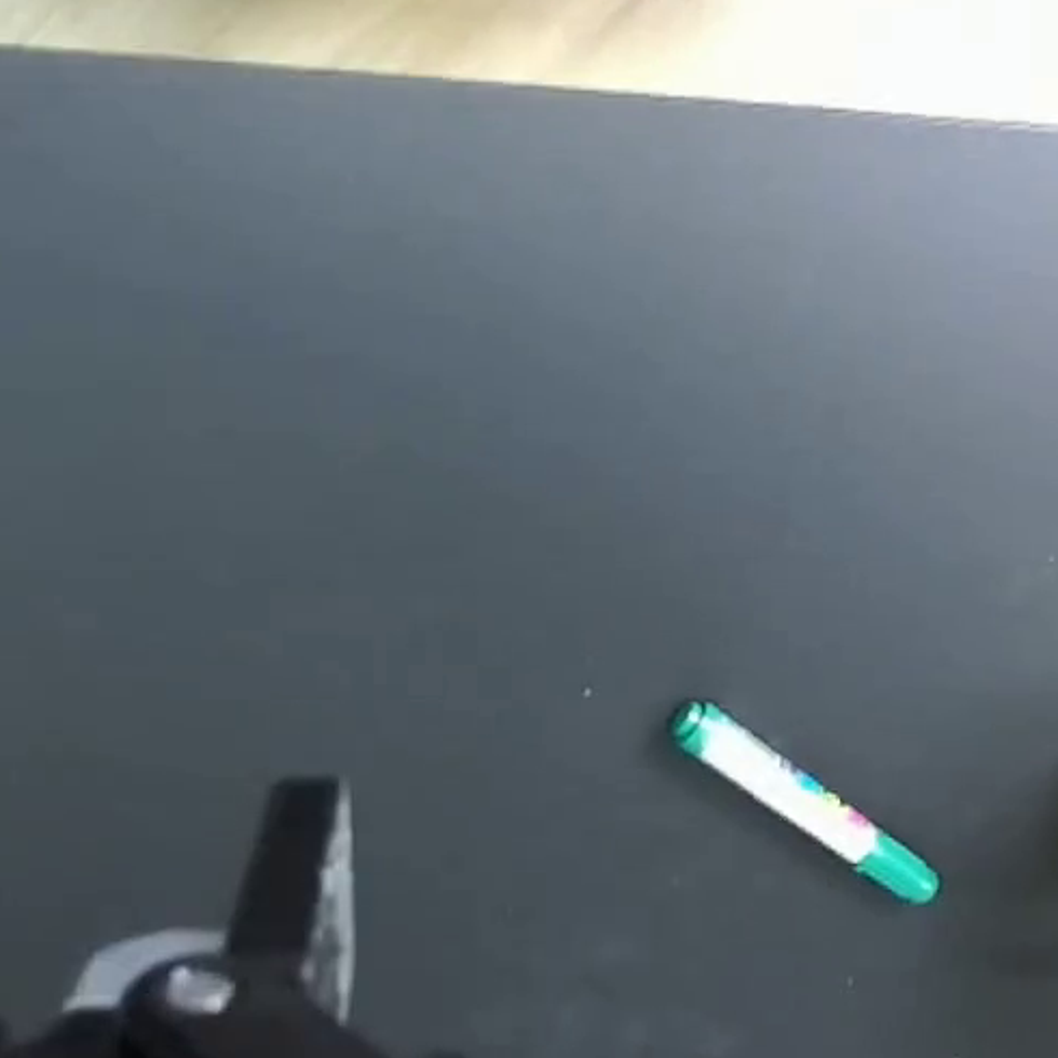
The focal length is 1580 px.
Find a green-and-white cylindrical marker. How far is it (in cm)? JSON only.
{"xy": [711, 737], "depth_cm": 58.3}
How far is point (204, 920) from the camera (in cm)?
63.2
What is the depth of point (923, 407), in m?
0.564
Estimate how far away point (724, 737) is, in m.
0.583
